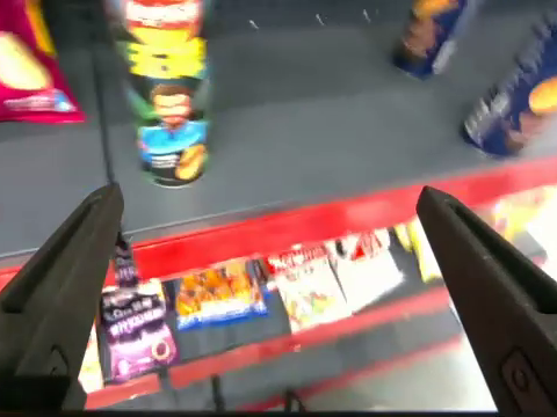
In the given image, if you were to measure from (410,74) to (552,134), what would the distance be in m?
0.17

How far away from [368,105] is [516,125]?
0.14 meters

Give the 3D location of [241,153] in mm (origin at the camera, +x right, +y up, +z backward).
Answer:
(-35, 53, -364)

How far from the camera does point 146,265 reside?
0.981 feet

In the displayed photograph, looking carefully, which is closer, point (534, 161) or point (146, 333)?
point (534, 161)

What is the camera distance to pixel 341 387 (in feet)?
3.35

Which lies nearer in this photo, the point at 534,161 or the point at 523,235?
the point at 534,161

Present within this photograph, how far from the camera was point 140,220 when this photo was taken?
302 mm

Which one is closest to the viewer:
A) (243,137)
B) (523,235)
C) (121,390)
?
(243,137)

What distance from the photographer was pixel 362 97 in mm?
445

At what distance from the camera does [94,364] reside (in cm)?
58.5

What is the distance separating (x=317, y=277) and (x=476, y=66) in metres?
0.42

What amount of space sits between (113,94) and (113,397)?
19.21 inches

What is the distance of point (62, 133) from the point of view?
35.0cm

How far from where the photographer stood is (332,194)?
1.140 ft

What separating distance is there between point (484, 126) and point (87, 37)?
0.46 m

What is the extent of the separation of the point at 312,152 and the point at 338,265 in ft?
1.37

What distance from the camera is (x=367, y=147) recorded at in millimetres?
393

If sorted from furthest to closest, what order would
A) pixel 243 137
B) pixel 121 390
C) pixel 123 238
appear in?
1. pixel 121 390
2. pixel 243 137
3. pixel 123 238

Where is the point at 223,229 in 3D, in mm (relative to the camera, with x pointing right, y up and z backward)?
(-45, -18, -309)

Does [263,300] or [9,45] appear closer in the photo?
[9,45]

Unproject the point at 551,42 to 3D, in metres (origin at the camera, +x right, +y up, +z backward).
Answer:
(0.232, 0.142, -0.343)

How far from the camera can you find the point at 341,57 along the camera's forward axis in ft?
1.62
